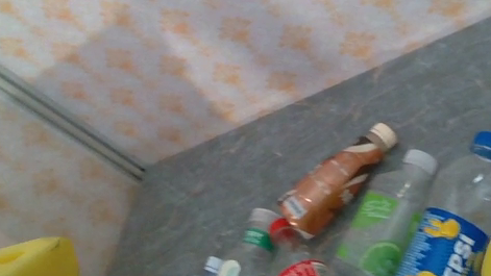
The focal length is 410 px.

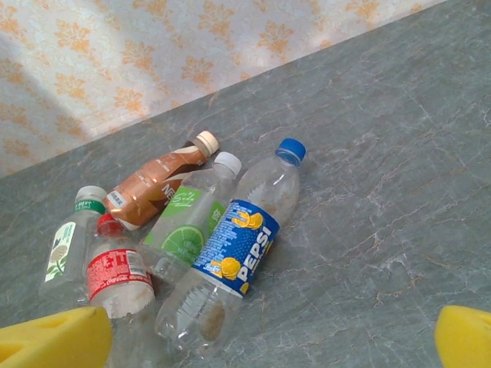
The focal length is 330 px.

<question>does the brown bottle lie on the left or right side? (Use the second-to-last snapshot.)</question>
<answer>right</answer>
